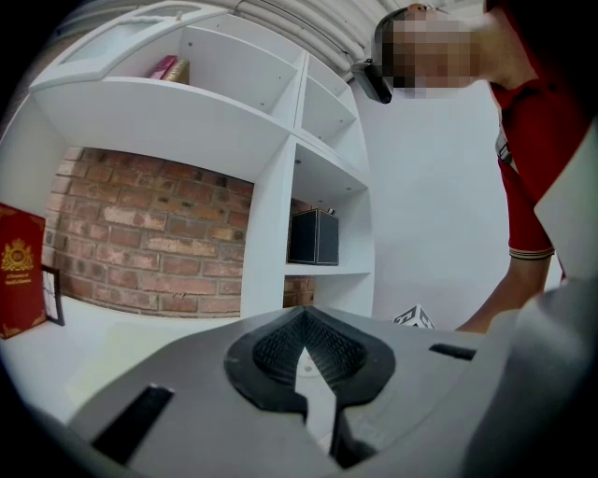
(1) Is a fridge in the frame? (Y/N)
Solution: N.
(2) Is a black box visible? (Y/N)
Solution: Y.
